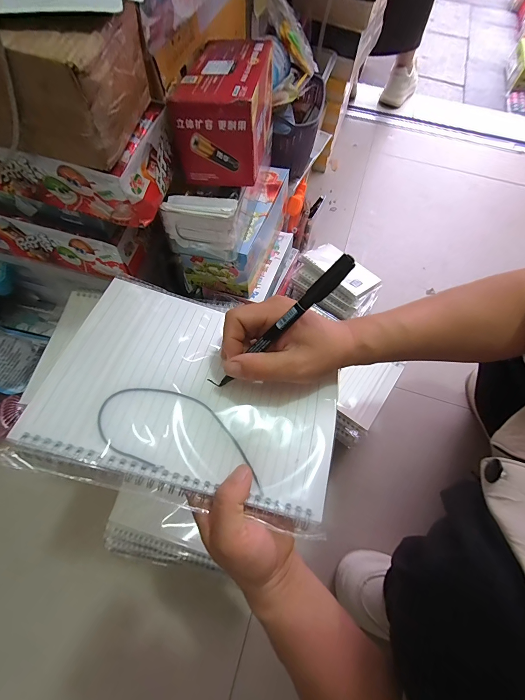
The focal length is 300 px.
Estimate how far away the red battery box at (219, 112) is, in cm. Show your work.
Edges: (219, 40), (219, 186)
Actual size ≈ 18.5 cm
Size in the image = 186 - 40 = 146 px
Depth = focal length · actual size / size in the image = 300 · 18.5 / 146 = 38.0 cm
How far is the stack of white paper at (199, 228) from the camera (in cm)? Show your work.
Edges: (161, 219), (237, 219)
Actual size ≈ 10.0 cm
Size in the image = 237 - 161 = 76 px
Depth = focal length · actual size / size in the image = 300 · 10.0 / 76 = 39.5 cm
